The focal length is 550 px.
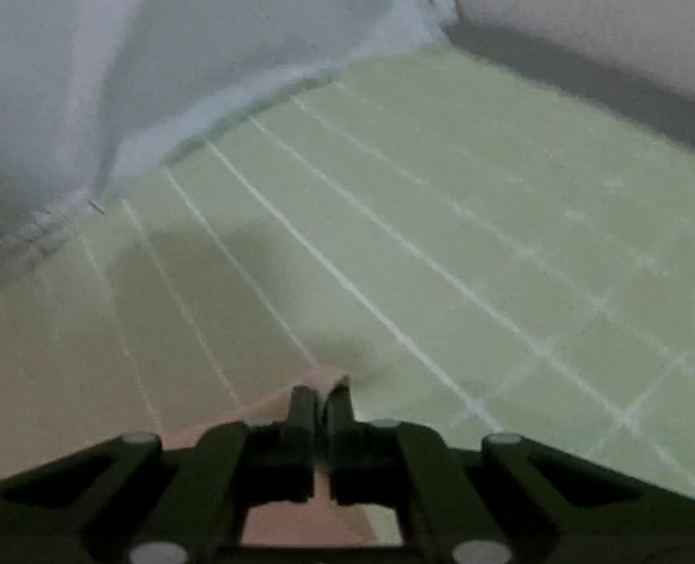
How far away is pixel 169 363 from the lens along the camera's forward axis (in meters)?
0.24

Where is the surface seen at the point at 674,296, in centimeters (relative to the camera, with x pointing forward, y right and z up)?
(20.6, 14.1, -0.7)

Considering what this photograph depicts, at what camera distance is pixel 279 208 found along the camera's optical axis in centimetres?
30.5

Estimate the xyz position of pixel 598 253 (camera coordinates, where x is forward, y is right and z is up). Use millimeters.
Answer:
(233, 115, 12)

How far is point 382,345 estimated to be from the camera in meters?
0.23

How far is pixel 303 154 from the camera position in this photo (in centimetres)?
33.7

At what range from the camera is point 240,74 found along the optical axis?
0.36m

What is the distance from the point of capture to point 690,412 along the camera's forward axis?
0.560 ft

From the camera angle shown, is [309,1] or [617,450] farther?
[309,1]

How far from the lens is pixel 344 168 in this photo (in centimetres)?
31.7

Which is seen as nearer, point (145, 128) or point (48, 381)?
point (48, 381)

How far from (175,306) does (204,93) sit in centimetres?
17.0

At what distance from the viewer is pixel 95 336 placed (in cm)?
26.5

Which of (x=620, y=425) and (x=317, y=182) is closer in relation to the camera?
(x=620, y=425)

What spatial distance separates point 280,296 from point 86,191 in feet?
0.60

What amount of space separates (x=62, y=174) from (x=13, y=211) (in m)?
0.04

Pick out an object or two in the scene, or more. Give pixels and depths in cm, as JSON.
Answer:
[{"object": "green mat", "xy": [536, 230], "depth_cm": 25.0}]

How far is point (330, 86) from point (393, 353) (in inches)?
9.75
